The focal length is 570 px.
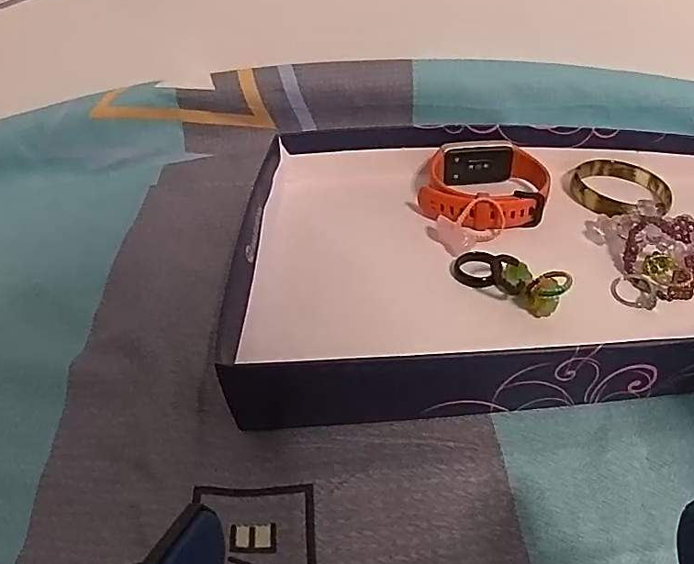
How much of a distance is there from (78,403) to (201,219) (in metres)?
0.130

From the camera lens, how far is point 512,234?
27.2 cm

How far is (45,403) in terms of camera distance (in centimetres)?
20.9

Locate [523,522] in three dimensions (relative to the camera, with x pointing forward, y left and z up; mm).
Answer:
(154, -52, -73)

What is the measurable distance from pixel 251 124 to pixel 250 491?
0.294 metres

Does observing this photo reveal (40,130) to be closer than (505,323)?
No

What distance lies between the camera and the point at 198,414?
198 mm

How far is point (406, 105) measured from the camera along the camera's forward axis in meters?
0.387

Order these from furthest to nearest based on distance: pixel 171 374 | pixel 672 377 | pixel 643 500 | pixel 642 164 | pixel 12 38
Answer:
pixel 12 38 → pixel 642 164 → pixel 171 374 → pixel 672 377 → pixel 643 500

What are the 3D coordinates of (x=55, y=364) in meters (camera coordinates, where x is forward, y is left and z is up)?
(0.226, 0.132, -0.032)

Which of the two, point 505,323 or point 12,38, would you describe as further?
point 12,38

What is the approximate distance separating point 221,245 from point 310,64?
17.5 cm

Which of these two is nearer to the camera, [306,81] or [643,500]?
[643,500]

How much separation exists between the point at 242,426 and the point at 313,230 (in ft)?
0.404

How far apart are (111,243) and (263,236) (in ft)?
0.305

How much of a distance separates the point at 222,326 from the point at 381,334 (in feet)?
0.218

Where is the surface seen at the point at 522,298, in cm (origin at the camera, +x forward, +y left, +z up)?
(23.0, -7.4, -0.6)

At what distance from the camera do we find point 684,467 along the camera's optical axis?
0.160m

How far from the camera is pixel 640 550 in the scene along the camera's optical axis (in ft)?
0.458

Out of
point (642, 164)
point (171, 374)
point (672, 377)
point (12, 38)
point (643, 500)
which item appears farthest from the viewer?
point (12, 38)

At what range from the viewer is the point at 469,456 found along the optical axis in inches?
6.93

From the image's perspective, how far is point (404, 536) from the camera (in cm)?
15.5

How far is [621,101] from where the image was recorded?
0.375m
